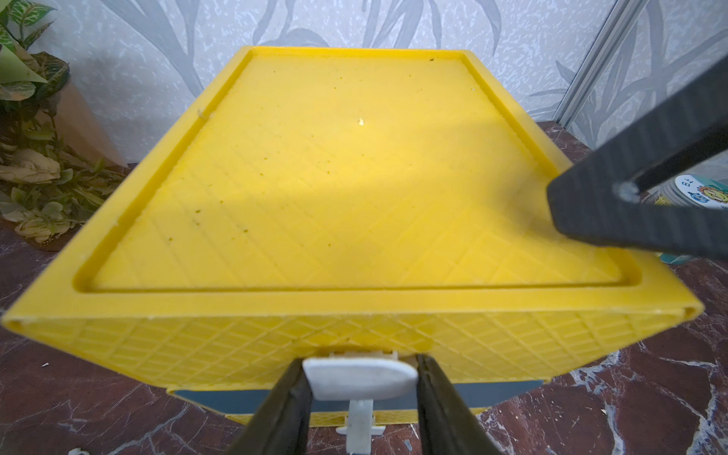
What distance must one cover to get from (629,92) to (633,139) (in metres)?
0.707

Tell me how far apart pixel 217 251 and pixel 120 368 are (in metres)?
0.052

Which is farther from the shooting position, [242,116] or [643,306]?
[242,116]

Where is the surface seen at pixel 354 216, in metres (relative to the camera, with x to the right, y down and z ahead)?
(-0.003, -0.003, 0.094)

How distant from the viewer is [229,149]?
0.117m

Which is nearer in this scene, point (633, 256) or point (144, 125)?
point (633, 256)

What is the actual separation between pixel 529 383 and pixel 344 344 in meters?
0.087

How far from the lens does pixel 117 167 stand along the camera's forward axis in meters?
0.375

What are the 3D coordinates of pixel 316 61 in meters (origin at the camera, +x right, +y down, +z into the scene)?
(-0.034, -0.112, 0.186)

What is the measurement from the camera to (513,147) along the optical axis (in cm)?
12.4

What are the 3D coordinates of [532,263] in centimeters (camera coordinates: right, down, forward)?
(5.4, 1.1, 8.1)

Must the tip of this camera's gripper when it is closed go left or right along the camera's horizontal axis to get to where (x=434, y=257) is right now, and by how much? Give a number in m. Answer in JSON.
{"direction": "right", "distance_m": 0.023}

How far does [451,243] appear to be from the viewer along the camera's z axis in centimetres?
8.6

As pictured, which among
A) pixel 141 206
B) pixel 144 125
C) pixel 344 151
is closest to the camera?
pixel 141 206

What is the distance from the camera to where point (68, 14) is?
1.161ft

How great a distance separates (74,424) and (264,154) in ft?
1.030

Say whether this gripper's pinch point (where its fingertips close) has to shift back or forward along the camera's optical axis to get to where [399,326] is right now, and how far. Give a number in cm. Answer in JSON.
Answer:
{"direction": "back", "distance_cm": 2.5}

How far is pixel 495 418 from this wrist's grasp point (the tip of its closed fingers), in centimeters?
22.6

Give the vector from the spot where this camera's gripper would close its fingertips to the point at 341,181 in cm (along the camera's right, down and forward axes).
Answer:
(-0.9, -6.8, 1.1)

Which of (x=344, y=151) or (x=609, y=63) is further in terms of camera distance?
(x=609, y=63)

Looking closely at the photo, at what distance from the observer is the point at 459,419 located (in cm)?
6.5

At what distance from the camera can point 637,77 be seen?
1.653 feet

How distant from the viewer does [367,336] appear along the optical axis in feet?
0.243

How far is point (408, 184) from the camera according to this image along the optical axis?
106 millimetres

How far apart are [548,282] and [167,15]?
55.1 cm

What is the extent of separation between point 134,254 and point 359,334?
0.074m

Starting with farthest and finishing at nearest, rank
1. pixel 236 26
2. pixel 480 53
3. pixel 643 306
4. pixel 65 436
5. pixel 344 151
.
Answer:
pixel 480 53, pixel 236 26, pixel 65 436, pixel 344 151, pixel 643 306
